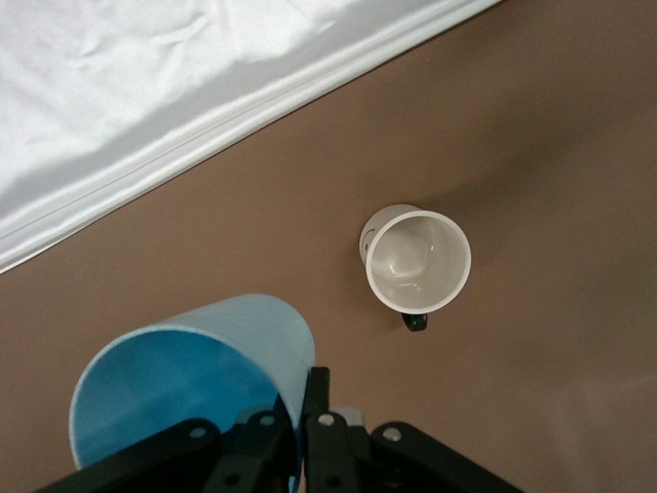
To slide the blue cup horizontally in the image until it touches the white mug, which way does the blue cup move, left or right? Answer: right
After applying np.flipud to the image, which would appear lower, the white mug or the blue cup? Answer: the white mug
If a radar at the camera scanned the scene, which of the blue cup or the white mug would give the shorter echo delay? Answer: the blue cup
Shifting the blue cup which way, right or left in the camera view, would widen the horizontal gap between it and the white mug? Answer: left
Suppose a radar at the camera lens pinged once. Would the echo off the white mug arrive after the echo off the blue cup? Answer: yes
